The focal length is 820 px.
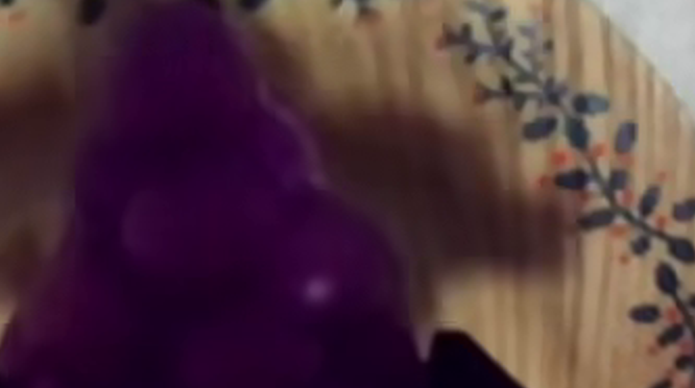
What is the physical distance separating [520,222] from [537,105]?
0.026 metres

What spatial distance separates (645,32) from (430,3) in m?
0.050

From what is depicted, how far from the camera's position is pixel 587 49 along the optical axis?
0.156m

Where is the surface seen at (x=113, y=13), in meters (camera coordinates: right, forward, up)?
(-0.046, 0.155, 0.036)

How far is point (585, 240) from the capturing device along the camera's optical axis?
0.172 m

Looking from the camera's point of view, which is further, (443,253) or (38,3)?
(443,253)

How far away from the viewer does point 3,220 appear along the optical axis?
0.567 feet

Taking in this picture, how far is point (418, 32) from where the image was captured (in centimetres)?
15.6

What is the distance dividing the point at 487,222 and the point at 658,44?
54 mm

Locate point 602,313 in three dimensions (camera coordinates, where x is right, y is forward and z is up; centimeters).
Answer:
(5.8, 17.8, -2.7)

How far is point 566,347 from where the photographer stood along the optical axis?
0.182 metres

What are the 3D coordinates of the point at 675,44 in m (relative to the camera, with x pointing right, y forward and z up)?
(0.072, 0.166, 0.032)

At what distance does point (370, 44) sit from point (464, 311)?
0.208 feet

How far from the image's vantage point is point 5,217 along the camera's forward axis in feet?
0.566

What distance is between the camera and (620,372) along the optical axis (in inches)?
7.21

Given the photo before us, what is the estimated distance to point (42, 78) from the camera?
0.160m

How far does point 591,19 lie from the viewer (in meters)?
0.154

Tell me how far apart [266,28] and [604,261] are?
0.290 feet
